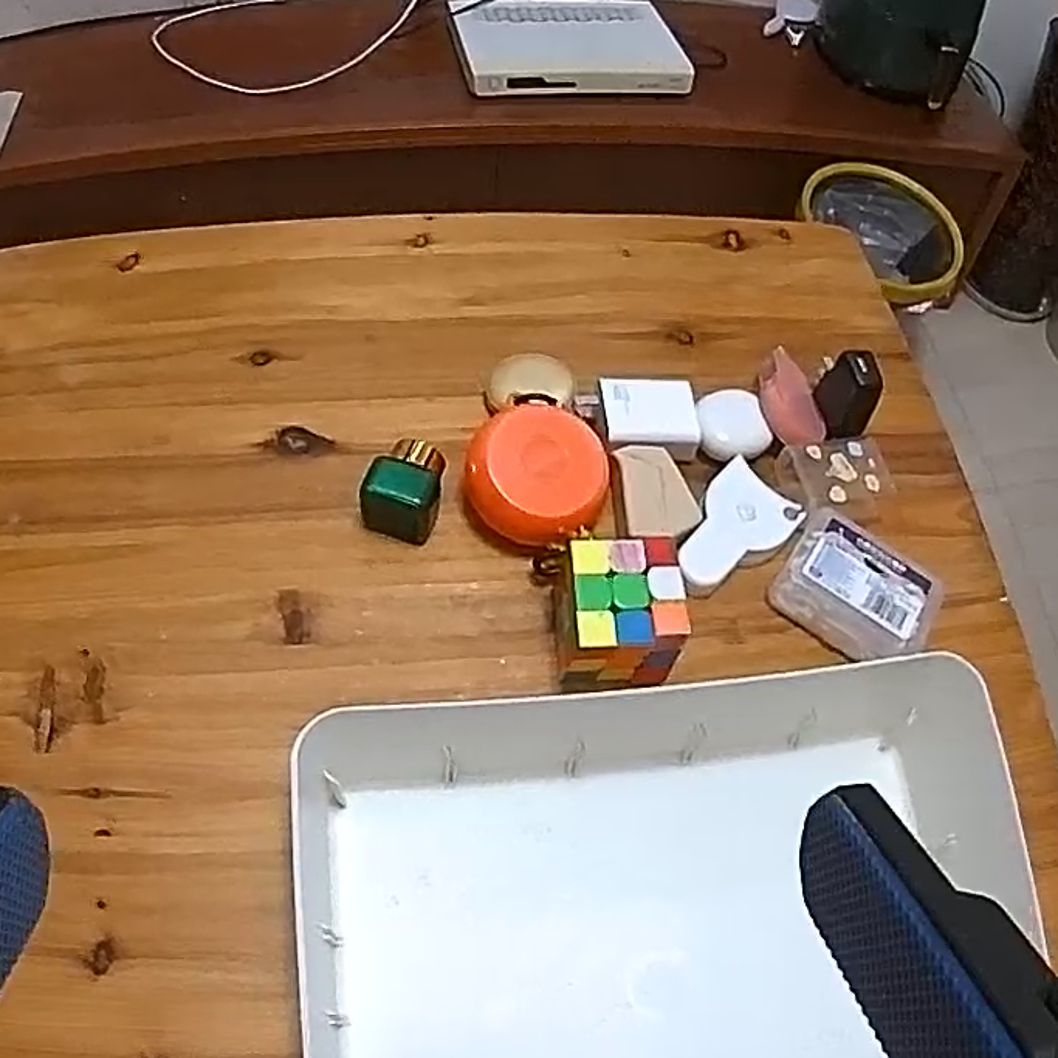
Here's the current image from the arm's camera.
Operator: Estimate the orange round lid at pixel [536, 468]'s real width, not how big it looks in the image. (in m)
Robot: 0.074
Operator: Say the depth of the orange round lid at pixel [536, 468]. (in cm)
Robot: 48.3
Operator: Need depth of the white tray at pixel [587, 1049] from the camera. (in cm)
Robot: 37.1
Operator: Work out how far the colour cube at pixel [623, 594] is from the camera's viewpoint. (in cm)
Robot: 43.1
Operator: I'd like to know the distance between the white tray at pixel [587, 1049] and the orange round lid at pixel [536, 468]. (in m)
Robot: 0.284
